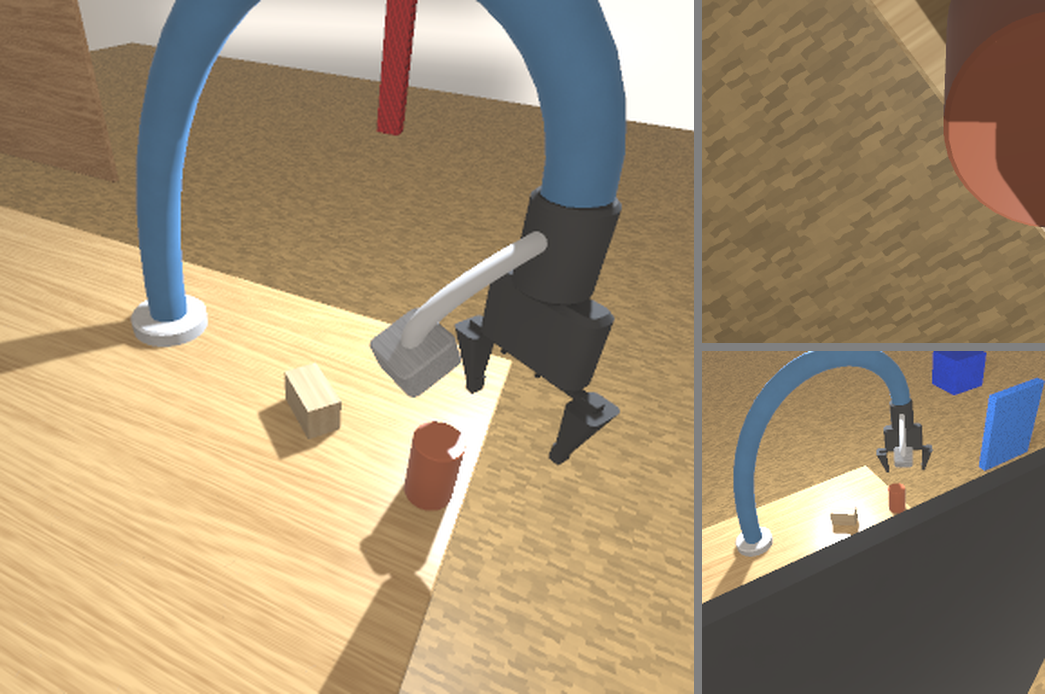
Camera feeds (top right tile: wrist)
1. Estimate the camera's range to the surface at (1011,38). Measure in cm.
12.3
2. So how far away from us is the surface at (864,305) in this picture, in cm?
114.0
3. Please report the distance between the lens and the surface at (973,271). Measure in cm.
108.9
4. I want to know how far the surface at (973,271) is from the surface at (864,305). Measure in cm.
18.4
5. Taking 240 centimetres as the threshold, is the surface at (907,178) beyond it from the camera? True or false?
False
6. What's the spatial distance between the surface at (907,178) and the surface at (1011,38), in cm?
90.3
